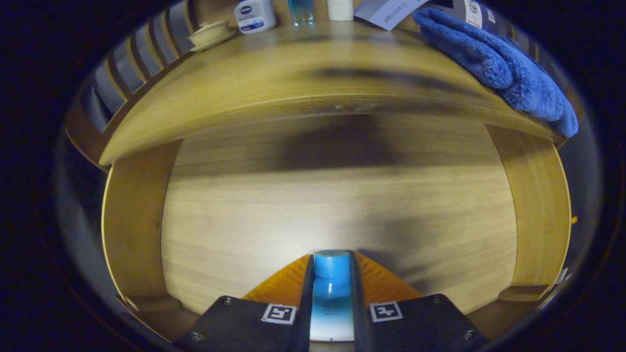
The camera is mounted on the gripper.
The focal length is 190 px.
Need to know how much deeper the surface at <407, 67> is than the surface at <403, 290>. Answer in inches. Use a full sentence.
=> The depth of the surface at <407, 67> exceeds that of the surface at <403, 290> by 0.8 inches.
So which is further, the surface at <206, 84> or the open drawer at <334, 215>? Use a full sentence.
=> Of the surface at <206, 84> and the open drawer at <334, 215>, the one with the larger depth is the open drawer at <334, 215>.
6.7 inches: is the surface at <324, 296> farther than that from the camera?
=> No
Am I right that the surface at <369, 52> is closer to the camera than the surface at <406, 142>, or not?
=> Yes
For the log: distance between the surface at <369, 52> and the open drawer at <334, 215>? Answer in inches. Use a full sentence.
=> The real-world distance between the surface at <369, 52> and the open drawer at <334, 215> is approximately 6.6 inches.
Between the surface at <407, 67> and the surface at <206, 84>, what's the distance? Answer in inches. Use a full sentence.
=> The direct distance between the surface at <407, 67> and the surface at <206, 84> works out to 5.9 inches.
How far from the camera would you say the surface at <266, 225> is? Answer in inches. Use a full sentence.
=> Relative to the camera, the surface at <266, 225> sits at a depth of 7.0 inches.
